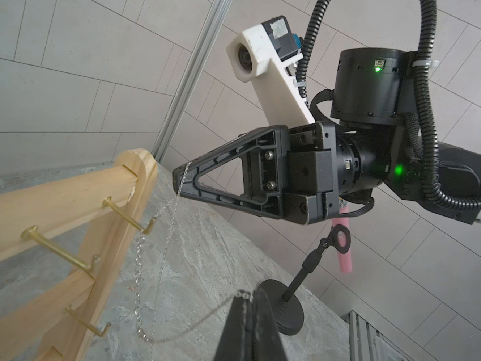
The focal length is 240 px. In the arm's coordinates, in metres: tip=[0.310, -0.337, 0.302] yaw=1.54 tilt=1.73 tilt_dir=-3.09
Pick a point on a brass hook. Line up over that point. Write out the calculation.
Brass hook: at (30, 234)
Going straight down, the gripper lands: below the picture
Offset right in the picture ~ -0.089 m
Offset up in the picture ~ 0.009 m
Picture right, in the arm's axes = (cos(yaw), sin(yaw)) = (cos(1.54), sin(1.54)) = (0.031, 1.000)
Picture up, in the arm's axes = (-sin(yaw), cos(yaw)) = (-1.000, 0.031)
Move = offset right * picture right + offset up * picture up = -0.089 * (0.031, 1.000) + 0.009 * (-1.000, 0.031) = (-0.012, -0.089) m
Goal = tip + move = (0.310, -0.337) + (-0.012, -0.089) = (0.298, -0.426) m
Distance to move = sqrt((-0.012)**2 + (-0.089)**2) = 0.090 m
Lined up before moving (within 0.02 m)? 0.090 >= 0.02, so no
